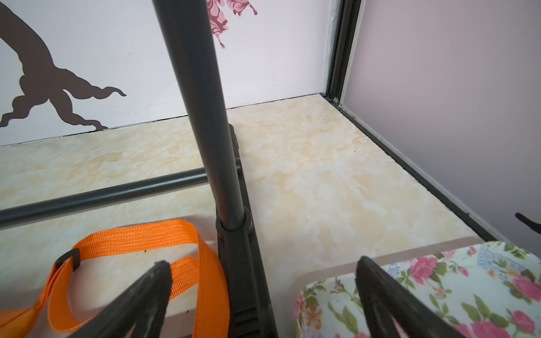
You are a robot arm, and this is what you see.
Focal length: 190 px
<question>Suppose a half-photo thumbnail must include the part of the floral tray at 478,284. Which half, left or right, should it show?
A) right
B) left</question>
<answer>A) right</answer>
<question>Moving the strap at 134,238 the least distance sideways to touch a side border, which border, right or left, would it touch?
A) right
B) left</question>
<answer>B) left</answer>
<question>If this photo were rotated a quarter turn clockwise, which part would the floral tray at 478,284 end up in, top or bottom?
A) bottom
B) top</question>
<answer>A) bottom</answer>
